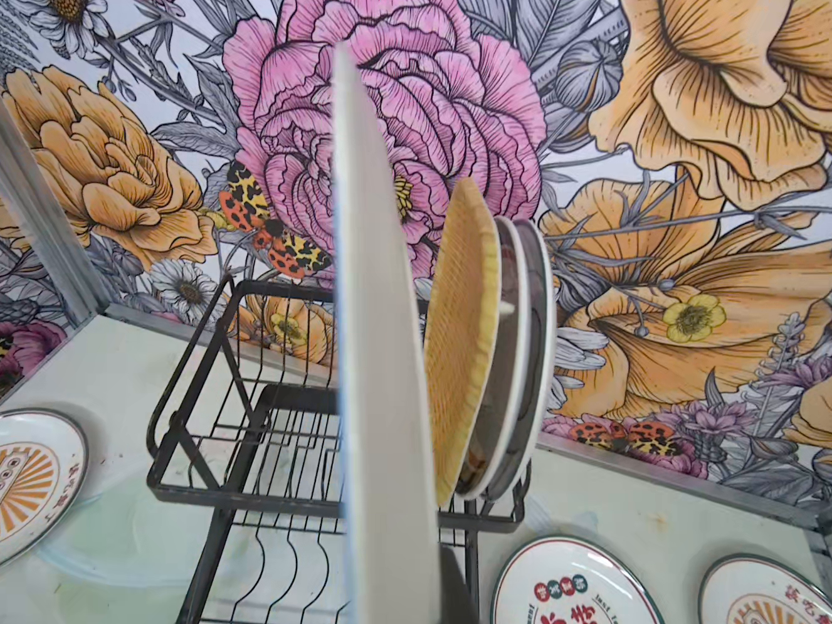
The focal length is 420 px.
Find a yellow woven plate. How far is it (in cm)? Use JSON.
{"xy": [475, 233], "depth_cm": 24.2}
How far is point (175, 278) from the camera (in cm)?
65.6
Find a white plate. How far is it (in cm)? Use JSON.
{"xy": [509, 366], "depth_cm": 23.1}
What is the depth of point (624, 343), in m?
0.507
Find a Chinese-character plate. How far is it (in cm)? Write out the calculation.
Pixel: (575, 619)
Endpoints: (491, 610), (657, 610)
Span in pixels = 657 - 491 = 166 px
True span ≈ 19.0 cm
Depth = focal length × true span / span in pixels = 420 × 19.0 / 166 = 48.1 cm
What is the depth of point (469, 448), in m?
0.251
